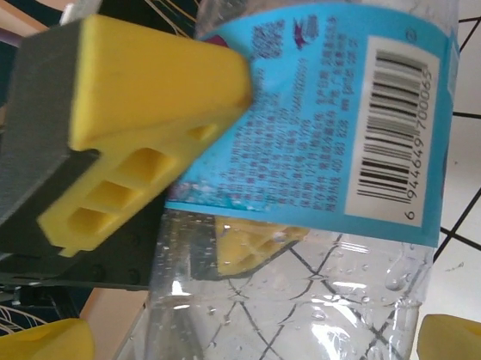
> If the arm on the image's left takes whichever of the two is further left, which does it take, the barcode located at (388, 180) or the bottle located at (277, 315)?
A) the barcode B) the bottle
B) the bottle
> If the bottle located at (277, 315) slides right in the image, does the sideways gap between it and the barcode get smaller?
A) no B) yes
B) yes
> After mirroring the image left-to-right, which would appear higher, the barcode or the bottle located at (277, 315)?
A) the bottle B) the barcode
B) the barcode
